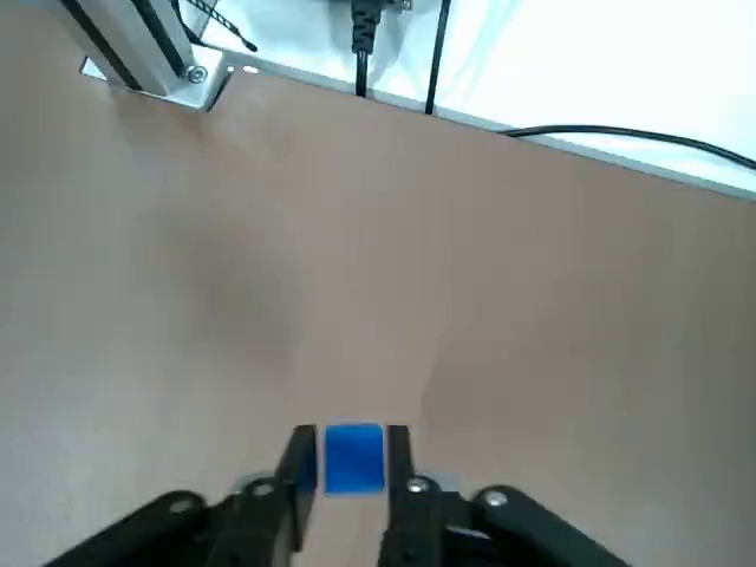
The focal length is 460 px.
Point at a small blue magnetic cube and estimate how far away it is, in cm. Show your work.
Location: (352, 456)
Endpoints: (353, 423), (353, 495)
Apparent size = 495 − 423 = 72 px
True size ≈ 2.2 cm
Depth = focal length × true size ÷ apparent size = 460 × 2.2 ÷ 72 = 14.1 cm
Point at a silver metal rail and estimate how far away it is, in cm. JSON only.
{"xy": [143, 53], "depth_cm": 23.3}
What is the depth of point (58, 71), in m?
0.266
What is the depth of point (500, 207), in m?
0.259
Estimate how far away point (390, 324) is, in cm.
24.2
